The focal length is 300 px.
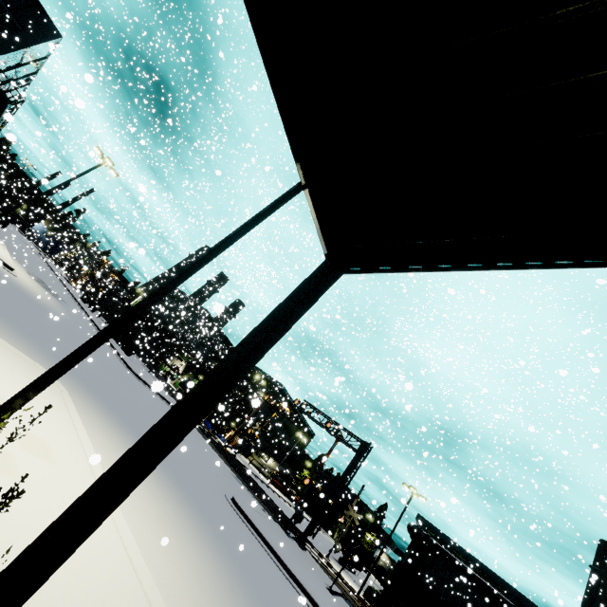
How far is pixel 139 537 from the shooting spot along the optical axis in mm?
6422

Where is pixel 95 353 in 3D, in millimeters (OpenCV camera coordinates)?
(-14105, 3374, 20562)

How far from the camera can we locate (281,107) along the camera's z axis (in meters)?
3.48

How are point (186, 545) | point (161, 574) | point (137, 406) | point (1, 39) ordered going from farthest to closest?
1. point (1, 39)
2. point (137, 406)
3. point (186, 545)
4. point (161, 574)

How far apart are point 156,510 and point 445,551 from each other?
41844 mm

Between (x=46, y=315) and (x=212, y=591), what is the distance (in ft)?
58.5

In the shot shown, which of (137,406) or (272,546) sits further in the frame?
(137,406)

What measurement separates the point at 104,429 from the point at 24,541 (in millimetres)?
7290

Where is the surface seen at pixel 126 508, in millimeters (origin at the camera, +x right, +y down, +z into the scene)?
(-4064, 4717, 6973)

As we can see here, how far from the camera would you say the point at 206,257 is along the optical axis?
6727 millimetres

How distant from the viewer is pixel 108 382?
16.4 metres

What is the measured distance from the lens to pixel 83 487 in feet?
18.6

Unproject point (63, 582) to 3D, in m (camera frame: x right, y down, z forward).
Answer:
(-2.87, 3.34, 3.63)

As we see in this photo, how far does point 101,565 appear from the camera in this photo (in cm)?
437

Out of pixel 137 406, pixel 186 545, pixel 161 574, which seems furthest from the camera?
pixel 137 406

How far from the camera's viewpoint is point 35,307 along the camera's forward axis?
17.0 meters

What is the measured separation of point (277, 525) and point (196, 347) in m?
49.5

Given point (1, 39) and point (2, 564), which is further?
point (1, 39)

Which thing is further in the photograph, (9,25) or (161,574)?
(9,25)

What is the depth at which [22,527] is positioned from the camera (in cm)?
380

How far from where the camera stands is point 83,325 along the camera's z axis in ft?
90.3

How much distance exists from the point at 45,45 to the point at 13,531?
40.7 m

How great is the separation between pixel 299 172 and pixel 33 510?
586cm
